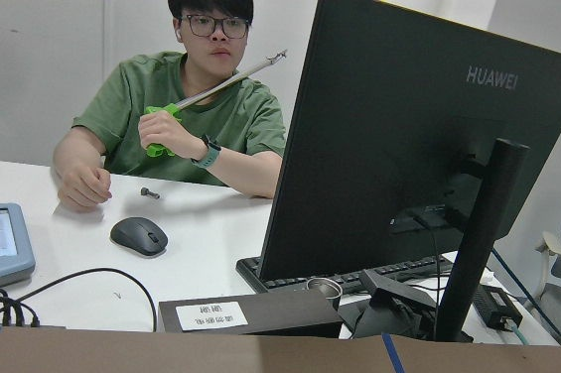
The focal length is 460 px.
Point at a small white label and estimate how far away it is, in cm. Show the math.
Location: (210, 314)
Edges: (179, 319), (242, 312)
Apparent size = sqrt((242 - 179)^2 + (319 - 312)^2) = 63 px
Actual size: about 7.8 cm
Distance = focal length * actual size / apparent size = 460 * 7.8 / 63 = 57.0 cm
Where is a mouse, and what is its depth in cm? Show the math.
Location: (137, 233)
Edges: (117, 224), (166, 245)
Apparent size = sqrt((166 - 117)^2 + (245 - 224)^2) = 53 px
Actual size: about 9.5 cm
Distance = focal length * actual size / apparent size = 460 * 9.5 / 53 = 82.5 cm
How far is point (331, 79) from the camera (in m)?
0.443
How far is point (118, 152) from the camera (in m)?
1.140
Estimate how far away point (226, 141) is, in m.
1.175
